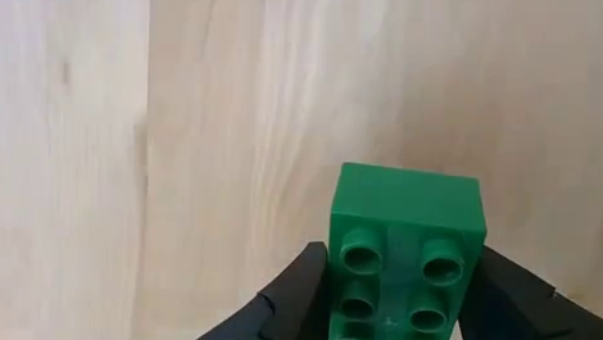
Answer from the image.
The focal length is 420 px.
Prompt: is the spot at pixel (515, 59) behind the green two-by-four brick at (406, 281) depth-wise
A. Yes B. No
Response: A.

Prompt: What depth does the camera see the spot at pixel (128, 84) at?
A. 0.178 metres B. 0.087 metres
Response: A.

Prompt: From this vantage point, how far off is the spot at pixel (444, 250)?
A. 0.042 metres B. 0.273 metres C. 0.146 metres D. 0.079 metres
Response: D.

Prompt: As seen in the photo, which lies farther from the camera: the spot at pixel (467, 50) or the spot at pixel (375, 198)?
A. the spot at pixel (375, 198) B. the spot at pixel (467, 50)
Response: B.

